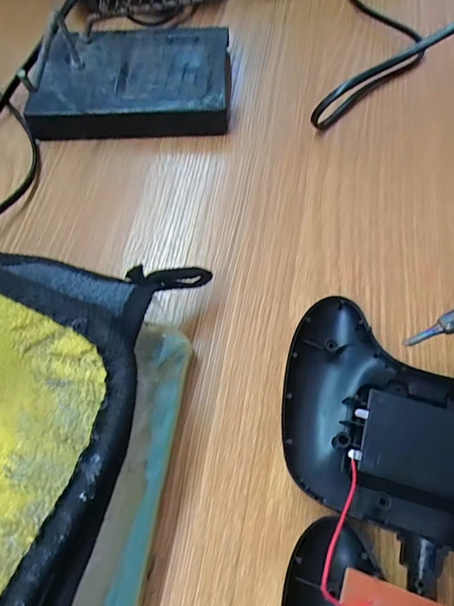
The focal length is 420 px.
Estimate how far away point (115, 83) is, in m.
0.269
